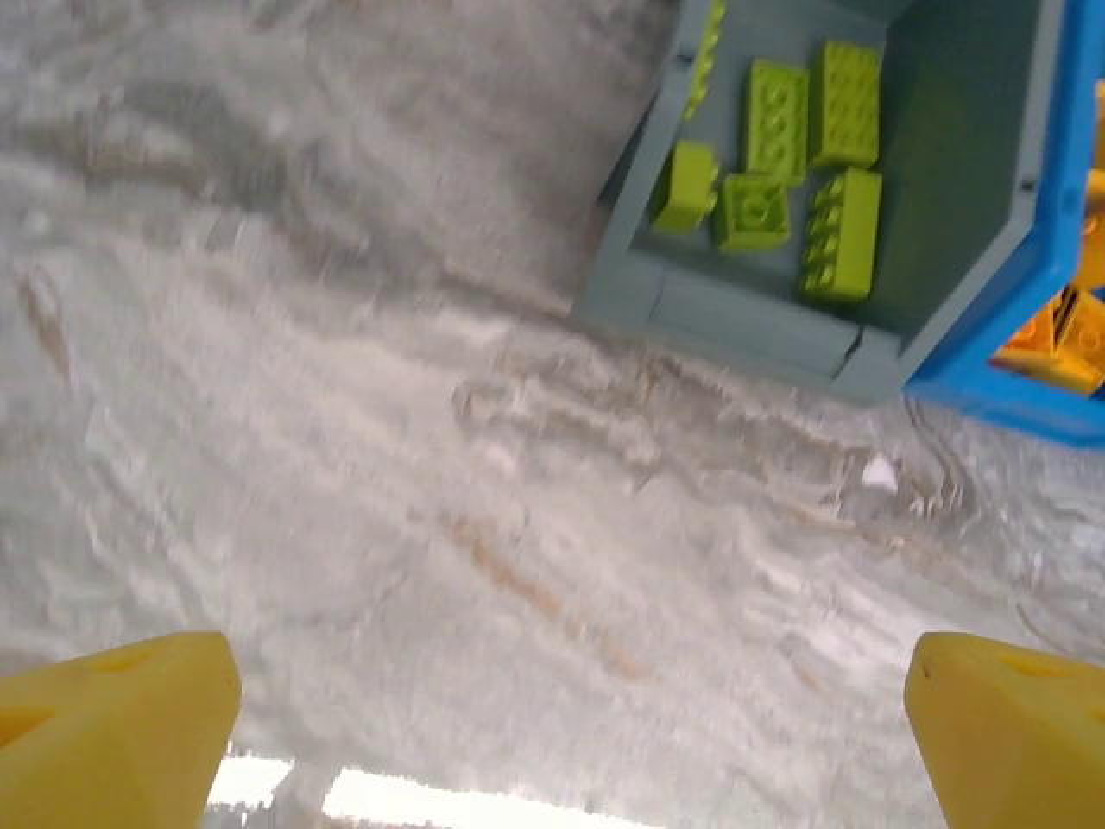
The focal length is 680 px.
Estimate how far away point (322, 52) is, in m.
0.334
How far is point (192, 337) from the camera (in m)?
0.306
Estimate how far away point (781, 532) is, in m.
0.343
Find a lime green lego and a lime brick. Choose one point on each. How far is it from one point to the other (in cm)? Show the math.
Lime green lego: pixel (841, 234), depth ≈ 33.3 cm
Lime brick: pixel (684, 197), depth ≈ 32.0 cm
Gap in the image plane ≈ 8.1 cm
Depth gap = 33.3 - 32.0 = 1.3 cm
Distance = √(gap in the image plane² + depth gap²) = √(8.1² + 1.3²) = 8.2 cm
